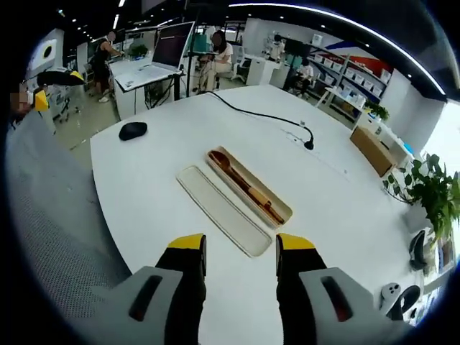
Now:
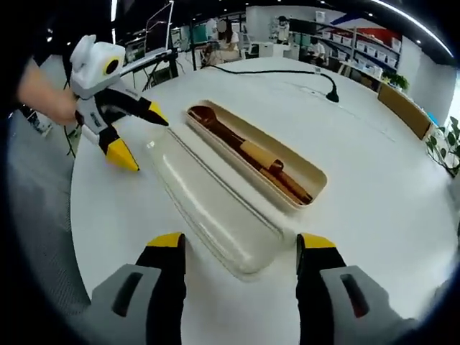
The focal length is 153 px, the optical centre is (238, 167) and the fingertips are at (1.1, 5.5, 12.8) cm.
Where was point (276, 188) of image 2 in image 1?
[266, 215]
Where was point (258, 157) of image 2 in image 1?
[258, 198]
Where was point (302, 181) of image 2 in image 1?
[280, 213]
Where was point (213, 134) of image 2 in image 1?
[229, 177]
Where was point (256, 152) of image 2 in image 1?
[257, 195]
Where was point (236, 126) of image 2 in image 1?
[244, 174]
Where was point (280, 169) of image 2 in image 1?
[269, 205]
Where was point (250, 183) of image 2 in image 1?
[253, 212]
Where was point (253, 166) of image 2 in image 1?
[255, 202]
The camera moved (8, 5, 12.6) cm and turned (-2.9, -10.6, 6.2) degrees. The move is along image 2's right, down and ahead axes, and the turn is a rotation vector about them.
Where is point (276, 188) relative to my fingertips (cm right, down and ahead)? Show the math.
Same point in image 1: (266, 215)
Lens distortion: too large to triangulate
Estimated depth ~ 13.7 cm
Right of the camera ~ 3.5 cm
Down from the camera ~ 2.0 cm
From the fingertips = (right, down, depth) - fingertips = (3.5, 2.0, 13.7) - (1.1, 5.5, 12.8) = (2.4, -3.5, 0.9) cm
Would the fingertips close on that exact spot? no
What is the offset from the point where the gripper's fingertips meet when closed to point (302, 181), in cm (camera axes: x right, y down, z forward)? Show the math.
Same point in image 1: (280, 213)
Lens distortion: too large to triangulate
Estimated depth ~ 14.3 cm
Right of the camera ~ 6.4 cm
Down from the camera ~ 1.4 cm
From the fingertips = (right, down, depth) - fingertips = (6.4, 1.4, 14.3) - (1.1, 5.5, 12.8) = (5.3, -4.1, 1.5) cm
Would the fingertips close on that exact spot? no
